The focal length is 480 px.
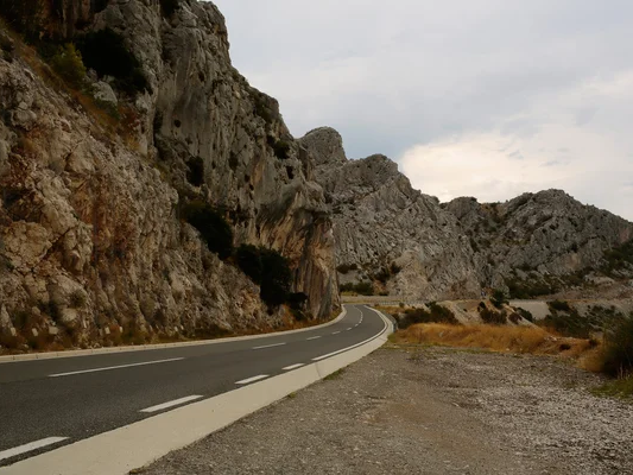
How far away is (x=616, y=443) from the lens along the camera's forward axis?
6028mm

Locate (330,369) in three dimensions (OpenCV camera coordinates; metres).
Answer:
(0.38, 3.55, 12.77)

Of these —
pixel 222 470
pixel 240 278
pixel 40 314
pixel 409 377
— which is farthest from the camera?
pixel 240 278

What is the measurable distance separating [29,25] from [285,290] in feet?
78.0

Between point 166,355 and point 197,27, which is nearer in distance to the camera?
point 166,355

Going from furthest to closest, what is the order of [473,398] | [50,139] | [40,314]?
1. [50,139]
2. [40,314]
3. [473,398]

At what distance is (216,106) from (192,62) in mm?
3839

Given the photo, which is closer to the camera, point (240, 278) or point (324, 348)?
point (324, 348)

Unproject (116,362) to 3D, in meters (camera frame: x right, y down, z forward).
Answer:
(-4.92, 3.09, 11.84)

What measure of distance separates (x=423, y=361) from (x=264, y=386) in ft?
28.9

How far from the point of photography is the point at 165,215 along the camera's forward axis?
82.7ft

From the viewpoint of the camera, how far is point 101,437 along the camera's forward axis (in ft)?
16.5

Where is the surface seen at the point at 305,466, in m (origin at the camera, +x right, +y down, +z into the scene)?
(-0.11, 2.28, 4.76)

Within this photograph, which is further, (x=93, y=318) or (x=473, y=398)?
(x=93, y=318)

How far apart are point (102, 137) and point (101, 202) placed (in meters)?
3.79

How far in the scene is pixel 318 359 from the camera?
14.8 meters

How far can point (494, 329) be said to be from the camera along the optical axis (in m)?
26.1

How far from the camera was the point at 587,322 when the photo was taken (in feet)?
244

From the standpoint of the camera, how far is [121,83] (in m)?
28.0

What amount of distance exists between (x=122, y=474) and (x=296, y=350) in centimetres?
1374

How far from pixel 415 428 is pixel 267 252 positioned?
3473 centimetres

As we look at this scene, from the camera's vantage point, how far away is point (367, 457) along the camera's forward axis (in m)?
5.13

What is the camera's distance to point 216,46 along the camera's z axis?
4108cm
